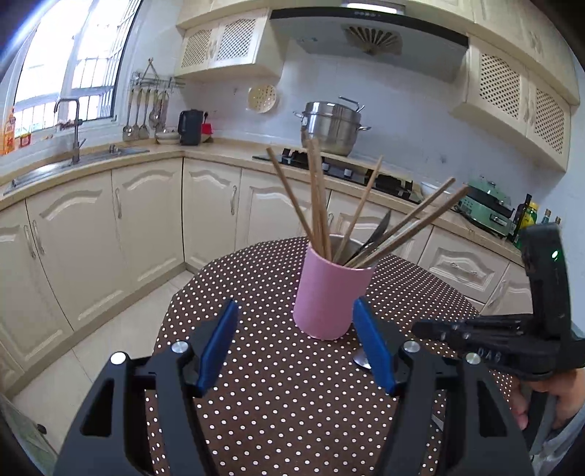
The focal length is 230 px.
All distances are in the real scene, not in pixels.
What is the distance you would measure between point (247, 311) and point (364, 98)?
1.331 meters

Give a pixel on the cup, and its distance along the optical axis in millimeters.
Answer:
[331,293], 231 millimeters

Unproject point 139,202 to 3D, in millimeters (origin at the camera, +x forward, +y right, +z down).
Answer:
(880, -746, -203)

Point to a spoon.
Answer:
(362, 360)

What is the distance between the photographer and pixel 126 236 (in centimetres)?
86.7

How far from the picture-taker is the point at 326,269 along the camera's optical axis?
0.731 ft

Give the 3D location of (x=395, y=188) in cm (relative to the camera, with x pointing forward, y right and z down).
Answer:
(93.9, 46.0, -25.7)

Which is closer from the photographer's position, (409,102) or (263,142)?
(409,102)

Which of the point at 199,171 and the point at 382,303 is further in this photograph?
the point at 199,171

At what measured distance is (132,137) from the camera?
110.3 centimetres

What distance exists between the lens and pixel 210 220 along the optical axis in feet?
3.683

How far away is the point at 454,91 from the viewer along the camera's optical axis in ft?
2.460

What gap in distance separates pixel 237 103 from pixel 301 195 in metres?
1.102

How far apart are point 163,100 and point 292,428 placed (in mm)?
1885

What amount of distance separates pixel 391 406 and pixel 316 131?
103.7cm

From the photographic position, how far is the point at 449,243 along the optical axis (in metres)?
0.695

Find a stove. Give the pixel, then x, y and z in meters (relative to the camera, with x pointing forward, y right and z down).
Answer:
[351, 170], at (0.868, 0.233, -0.303)

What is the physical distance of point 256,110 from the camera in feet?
4.382

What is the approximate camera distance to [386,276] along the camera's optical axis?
42.5 centimetres

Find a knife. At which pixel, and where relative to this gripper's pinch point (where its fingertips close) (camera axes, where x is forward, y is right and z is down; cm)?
(378,229), offset (11.4, 9.6, -5.3)

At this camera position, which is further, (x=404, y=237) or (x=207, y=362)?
(x=404, y=237)
